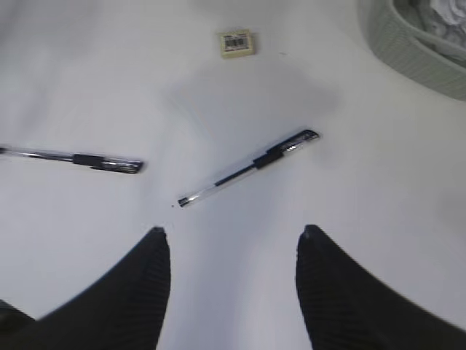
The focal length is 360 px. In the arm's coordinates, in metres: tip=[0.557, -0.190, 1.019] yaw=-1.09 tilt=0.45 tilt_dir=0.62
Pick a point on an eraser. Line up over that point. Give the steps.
Eraser: pixel (238, 41)
Going straight down, the gripper lands at: (242, 192)
Gap right in the image ≈ -0.003 m
Gap up in the image ≈ 0.149 m
Image right, in the arm's axes = (cos(yaw), sin(yaw)) = (cos(-1.09), sin(-1.09)) = (0.462, -0.887)
Image up, in the arm's axes = (-sin(yaw), cos(yaw)) = (0.887, 0.462)
Move = gap right · image right + gap up · image up = -0.003 · (0.462, -0.887) + 0.149 · (0.887, 0.462) = (0.131, 0.071) m
Goal = tip + move = (0.557, -0.190) + (0.131, 0.071) = (0.688, -0.119) m
Length of the move = √(0.131² + 0.071²) = 0.149 m
Lined up before the move (within 0.02 m)? 0.149 ≥ 0.02, so no
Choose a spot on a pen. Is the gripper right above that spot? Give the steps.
Pen: pixel (248, 168)
Going straight down, the gripper lands at: (242, 192)
Gap right in the image ≈ 0.007 m
Gap up in the image ≈ 0.024 m
Image right, in the arm's axes = (cos(yaw), sin(yaw)) = (cos(-1.09), sin(-1.09)) = (0.462, -0.887)
Image up, in the arm's axes = (-sin(yaw), cos(yaw)) = (0.887, 0.462)
Move = gap right · image right + gap up · image up = 0.007 · (0.462, -0.887) + 0.024 · (0.887, 0.462) = (0.025, 0.005) m
Goal = tip + move = (0.557, -0.190) + (0.025, 0.005) = (0.582, -0.185) m
Length of the move = √(0.025² + 0.005²) = 0.025 m
Lined up (within 0.02 m)? 0.025 ≥ 0.02, so no
